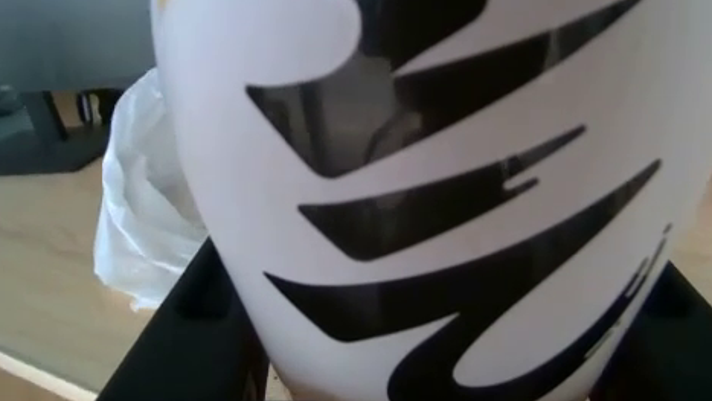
### Depth difference? the spot at pixel (x=75, y=291) vs. the spot at pixel (x=301, y=305). Measure in cm. Round it. Just the number.
40

### What is the depth value of the spot at pixel (x=131, y=154)? Measure in cm. Round it. Just the number.
49

### Quick one: depth of the spot at pixel (x=17, y=89)? Measure in cm. Round it. Just the number.
83

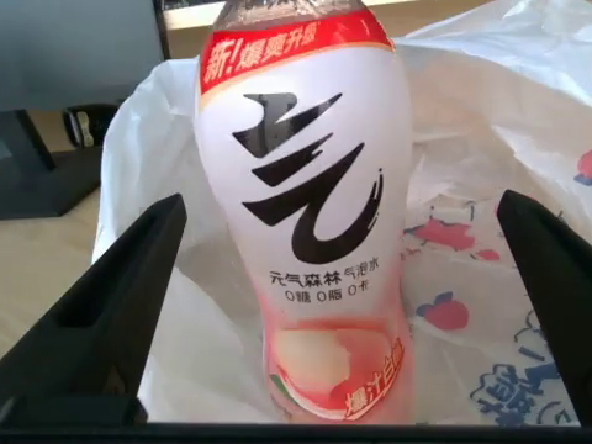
### What is the depth value of the spot at pixel (x=308, y=343)? Measure in cm. Round it. Just the number.
14

### Quick one: depth of the spot at pixel (x=38, y=38)? Measure in cm. Round it. Just the number.
46

